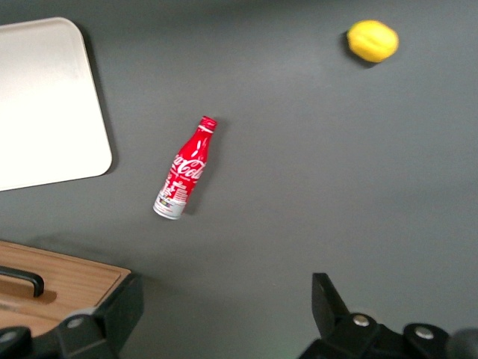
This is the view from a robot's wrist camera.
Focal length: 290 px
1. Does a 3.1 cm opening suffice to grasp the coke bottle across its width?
No
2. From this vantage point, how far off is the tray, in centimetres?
50.4 cm
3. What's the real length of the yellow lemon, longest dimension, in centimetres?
8.1 cm
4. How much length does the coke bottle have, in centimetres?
18.7 cm
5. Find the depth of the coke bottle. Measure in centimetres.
48.3 cm
